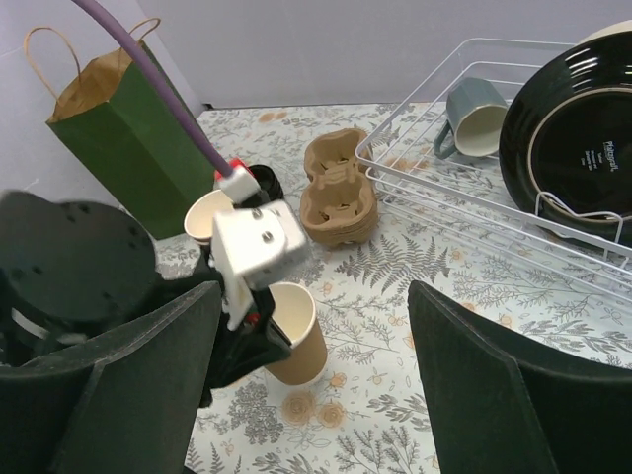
Roughly how far is pixel (x=484, y=129) from pixel (x=396, y=194) in the actual scene?

Around 15.4 cm

From where the camera stands, is pixel (x=594, y=224) or pixel (x=275, y=251) closer?

Pixel (x=275, y=251)

What is the distance between the camera and pixel (x=484, y=129)?

Around 55.4 cm

Estimate the camera's range to pixel (x=396, y=194).

Around 61.0 cm

If you stretched a string from pixel (x=10, y=170) straight to pixel (x=594, y=224), how long would it be?

Around 93.3 cm

